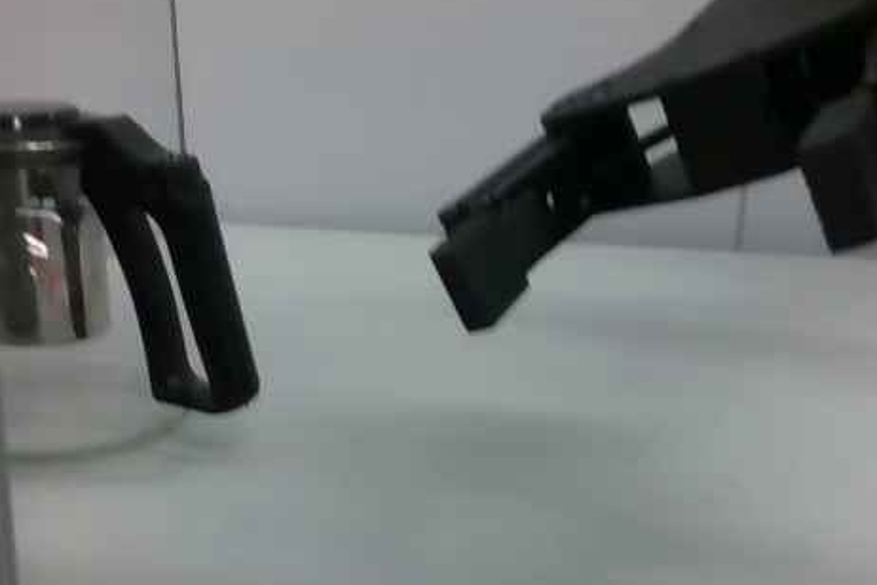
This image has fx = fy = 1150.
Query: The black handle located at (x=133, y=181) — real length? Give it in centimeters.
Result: About 10.9 cm
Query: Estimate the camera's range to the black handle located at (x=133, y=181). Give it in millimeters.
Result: About 396 mm
